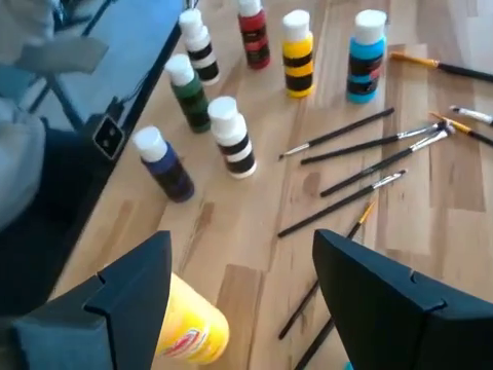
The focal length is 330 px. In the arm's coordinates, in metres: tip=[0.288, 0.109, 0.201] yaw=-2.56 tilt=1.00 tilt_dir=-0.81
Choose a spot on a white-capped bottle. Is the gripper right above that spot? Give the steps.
White-capped bottle: at (227, 119)
Going straight down, the gripper lands at: (298, 347)
Gap right in the image ≈ -0.031 m
Gap up in the image ≈ 0.173 m
Image right, in the arm's axes = (cos(yaw), sin(yaw)) = (cos(-2.56), sin(-2.56)) = (-0.836, -0.549)
Image up, in the arm's axes = (-sin(yaw), cos(yaw)) = (0.549, -0.836)
Move = gap right × image right + gap up × image up = -0.031 × (-0.836, -0.549) + 0.173 × (0.549, -0.836) = (0.121, -0.128) m
Target = tip + move = (0.288, 0.109) + (0.121, -0.128) = (0.409, -0.019) m
Distance to move = √(0.121² + (-0.128)²) = 0.176 m
Lined up (within 0.02 m)? 0.176 ≥ 0.02, so no
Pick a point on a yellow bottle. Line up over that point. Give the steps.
Yellow bottle: at (298, 36)
Going straight down, the gripper lands at: (298, 347)
Gap right in the image ≈ 0.047 m
Gap up in the image ≈ 0.280 m
Image right, in the arm's axes = (cos(yaw), sin(yaw)) = (cos(-2.56), sin(-2.56)) = (-0.836, -0.549)
Image up, in the arm's axes = (-sin(yaw), cos(yaw)) = (0.549, -0.836)
Move = gap right × image right + gap up × image up = 0.047 × (-0.836, -0.549) + 0.280 × (0.549, -0.836) = (0.114, -0.260) m
Target = tip + move = (0.288, 0.109) + (0.114, -0.260) = (0.402, -0.151) m
Distance to move = √(0.114² + (-0.260)²) = 0.284 m
Lined up to begin with (within 0.02 m)? 0.284 ≥ 0.02, so no
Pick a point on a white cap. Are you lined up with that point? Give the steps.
White cap: at (371, 19)
Going straight down, the gripper lands at: (298, 347)
Gap right in the image ≈ 0.113 m
Gap up in the image ≈ 0.261 m
Image right, in the arm's axes = (cos(yaw), sin(yaw)) = (cos(-2.56), sin(-2.56)) = (-0.836, -0.549)
Image up, in the arm's axes = (-sin(yaw), cos(yaw)) = (0.549, -0.836)
Move = gap right × image right + gap up × image up = 0.113 × (-0.836, -0.549) + 0.261 × (0.549, -0.836) = (0.049, -0.280) m
Target = tip + move = (0.288, 0.109) + (0.049, -0.280) = (0.337, -0.171) m
Distance to move = √(0.049² + (-0.280)²) = 0.284 m
Lined up (within 0.02 m)? 0.284 ≥ 0.02, so no
